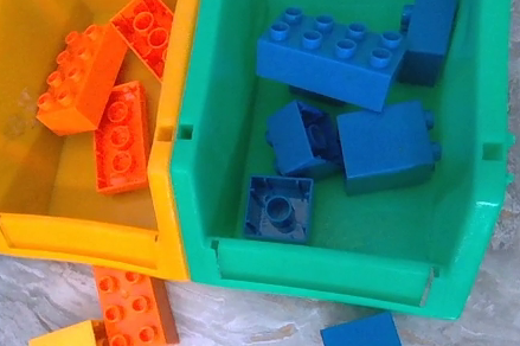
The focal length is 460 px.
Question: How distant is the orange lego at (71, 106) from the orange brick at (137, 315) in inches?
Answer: 4.7 inches.

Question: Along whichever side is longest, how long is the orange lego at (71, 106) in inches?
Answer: 2.8 inches.

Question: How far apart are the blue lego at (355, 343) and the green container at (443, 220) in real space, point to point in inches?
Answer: 2.5 inches.

